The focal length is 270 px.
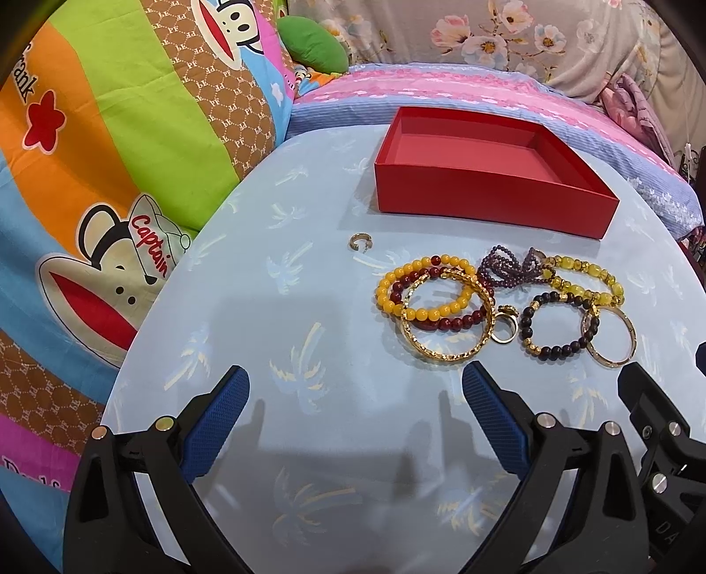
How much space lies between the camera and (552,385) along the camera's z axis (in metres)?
0.123

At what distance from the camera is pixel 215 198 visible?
309mm

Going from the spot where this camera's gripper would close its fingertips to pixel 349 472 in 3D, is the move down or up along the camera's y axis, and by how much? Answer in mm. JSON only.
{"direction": "down", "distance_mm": 58}

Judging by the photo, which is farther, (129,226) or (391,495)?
(129,226)

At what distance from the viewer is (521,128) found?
31.5 cm

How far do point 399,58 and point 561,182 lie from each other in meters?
1.089

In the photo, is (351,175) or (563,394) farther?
(351,175)

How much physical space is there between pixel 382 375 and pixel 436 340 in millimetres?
39

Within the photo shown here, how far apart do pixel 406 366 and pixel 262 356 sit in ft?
0.294

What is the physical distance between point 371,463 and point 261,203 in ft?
0.897

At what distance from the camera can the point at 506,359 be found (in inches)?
5.53

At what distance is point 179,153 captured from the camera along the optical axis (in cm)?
24.8

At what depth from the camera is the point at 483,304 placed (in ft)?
0.534

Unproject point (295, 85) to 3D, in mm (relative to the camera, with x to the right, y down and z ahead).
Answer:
(-145, -502, 533)

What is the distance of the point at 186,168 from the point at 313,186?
162mm

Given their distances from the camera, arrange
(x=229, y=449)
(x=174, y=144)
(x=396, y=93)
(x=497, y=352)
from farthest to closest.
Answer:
(x=396, y=93)
(x=174, y=144)
(x=497, y=352)
(x=229, y=449)

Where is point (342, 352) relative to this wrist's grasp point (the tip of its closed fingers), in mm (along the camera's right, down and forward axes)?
(-6, 4, 29)

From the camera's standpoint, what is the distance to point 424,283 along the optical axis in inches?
7.30

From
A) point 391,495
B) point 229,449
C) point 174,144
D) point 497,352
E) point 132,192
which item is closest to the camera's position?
point 391,495

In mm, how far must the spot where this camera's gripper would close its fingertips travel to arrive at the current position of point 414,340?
43

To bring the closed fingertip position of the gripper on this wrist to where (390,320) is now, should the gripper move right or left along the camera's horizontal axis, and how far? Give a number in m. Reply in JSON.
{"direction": "right", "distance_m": 0.024}

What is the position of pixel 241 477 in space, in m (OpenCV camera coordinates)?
(-0.061, 0.104, 0.113)

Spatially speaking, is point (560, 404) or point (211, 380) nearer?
point (560, 404)

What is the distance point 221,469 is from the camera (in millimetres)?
115

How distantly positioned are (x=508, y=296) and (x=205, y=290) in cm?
23.8

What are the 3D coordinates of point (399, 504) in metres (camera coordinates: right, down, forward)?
(0.022, 0.105, 0.099)

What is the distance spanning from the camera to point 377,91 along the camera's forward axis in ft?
1.653
